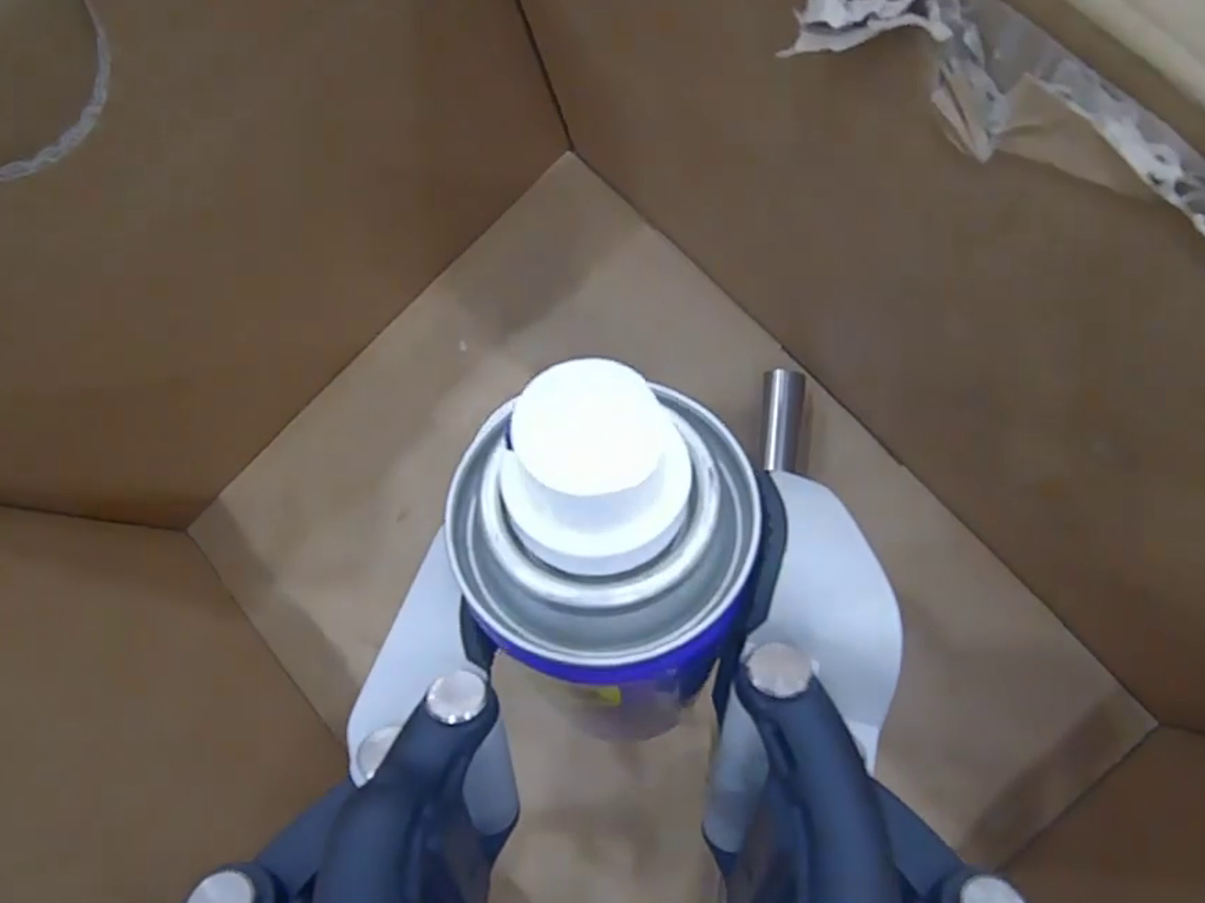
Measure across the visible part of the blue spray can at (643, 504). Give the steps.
Actual size ~ 4.4 cm
Edges: (505, 653), (721, 421)
Size in pixels = sqrt((721 - 505)**2 + (653 - 421)**2) = 317 px
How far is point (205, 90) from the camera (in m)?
0.149
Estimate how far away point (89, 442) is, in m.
0.200
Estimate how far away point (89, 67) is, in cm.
13.0
